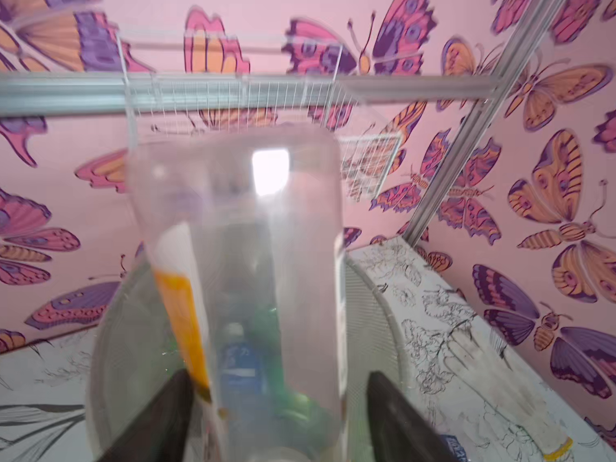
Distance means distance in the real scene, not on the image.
Query: How far do you reckon the point at (x=579, y=434) is from the point at (x=158, y=387)? Answer in a sentence.
Result: That's roughly 71.2 centimetres.
Query: How far do you reckon the point at (x=3, y=141) is from the point at (x=546, y=323)? Answer in a sentence.
Result: That's roughly 94.4 centimetres.
Query: How far do you reckon the point at (x=451, y=222) is from the point at (x=9, y=131)? Answer in a sentence.
Result: That's roughly 85.5 centimetres.
Query: distance from camera to the point at (x=579, y=434)? Answer in a sentence.
Result: I'd estimate 53.9 centimetres.
Query: Depth to the point at (x=546, y=323), please. Tell me briefly.
Result: Roughly 62.3 centimetres from the viewpoint.
Query: What is the range offset of the point at (x=451, y=222) behind the point at (x=9, y=131)? Tell me briefly.
Result: Close to 48.3 centimetres.
